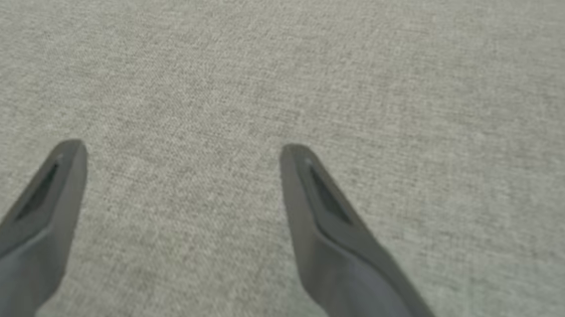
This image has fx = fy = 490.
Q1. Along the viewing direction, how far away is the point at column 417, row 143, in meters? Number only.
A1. 0.145

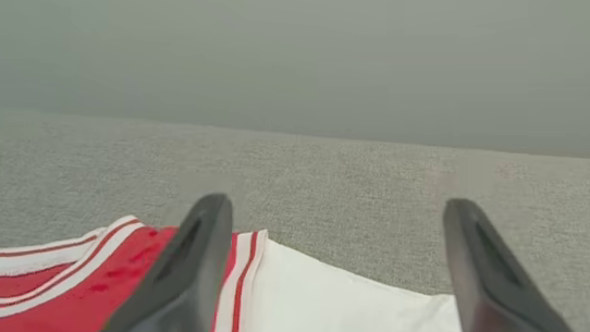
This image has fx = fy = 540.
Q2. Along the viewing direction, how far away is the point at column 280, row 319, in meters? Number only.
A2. 0.243

